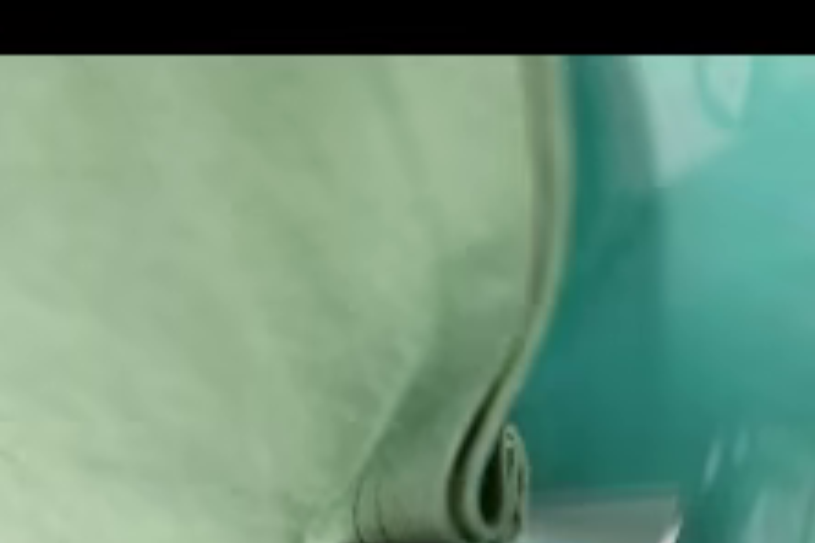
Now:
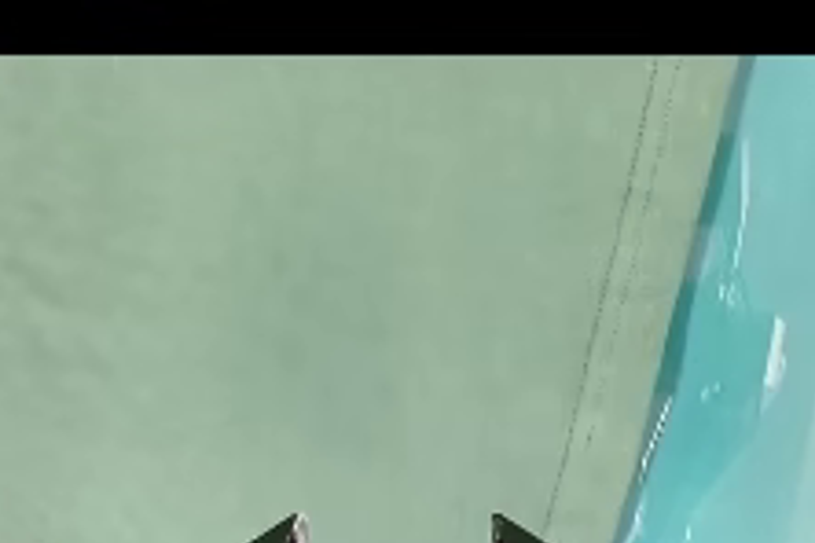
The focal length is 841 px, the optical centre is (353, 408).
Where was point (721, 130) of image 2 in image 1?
out of view
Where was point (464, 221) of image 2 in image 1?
out of view
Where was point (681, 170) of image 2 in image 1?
out of view
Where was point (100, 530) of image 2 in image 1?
out of view
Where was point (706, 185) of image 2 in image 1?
out of view
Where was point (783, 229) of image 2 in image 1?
out of view
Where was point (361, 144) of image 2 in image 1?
out of view
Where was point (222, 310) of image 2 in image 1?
out of view
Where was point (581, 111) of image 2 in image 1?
out of view
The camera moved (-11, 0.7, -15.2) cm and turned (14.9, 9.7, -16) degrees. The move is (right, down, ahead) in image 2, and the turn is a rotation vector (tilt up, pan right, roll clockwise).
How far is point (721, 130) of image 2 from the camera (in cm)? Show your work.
In image 1: out of view, so can't triangulate
Depth ≈ 26.7 cm
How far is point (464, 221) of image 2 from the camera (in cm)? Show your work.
In image 1: out of view, so can't triangulate
Depth ≈ 29.7 cm
